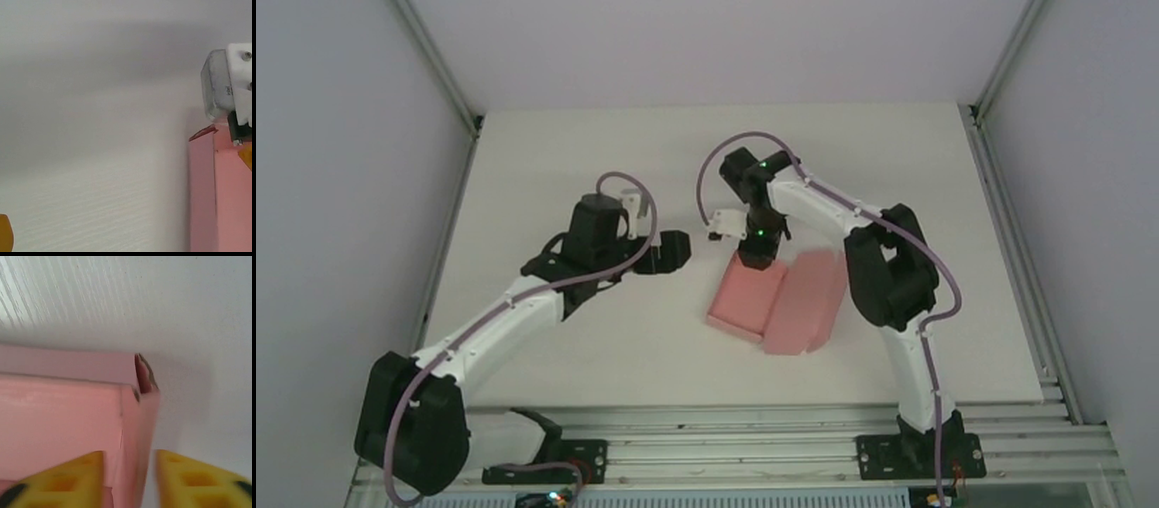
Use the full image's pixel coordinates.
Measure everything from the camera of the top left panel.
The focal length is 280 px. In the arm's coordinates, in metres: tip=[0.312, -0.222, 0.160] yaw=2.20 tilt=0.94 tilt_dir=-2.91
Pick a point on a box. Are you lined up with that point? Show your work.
Box: at (235, 223)
Spot straight below the gripper: (55, 230)
Gap right in the picture ≈ 0.175 m
Gap up in the picture ≈ 0.009 m
Picture right, in the arm's axes = (cos(yaw), sin(yaw)) = (cos(2.20), sin(2.20)) = (-0.589, 0.808)
Picture up, in the arm's axes = (-sin(yaw), cos(yaw)) = (-0.808, -0.589)
Move = gap right × picture right + gap up × picture up = 0.175 × (-0.589, 0.808) + 0.009 × (-0.808, -0.589) = (-0.110, 0.136) m
New position = tip + move = (0.312, -0.222) + (-0.110, 0.136) = (0.202, -0.086) m
Length of the move = √((-0.110)² + 0.136²) = 0.175 m
Lined up (within 0.02 m)? 0.175 ≥ 0.02, so no
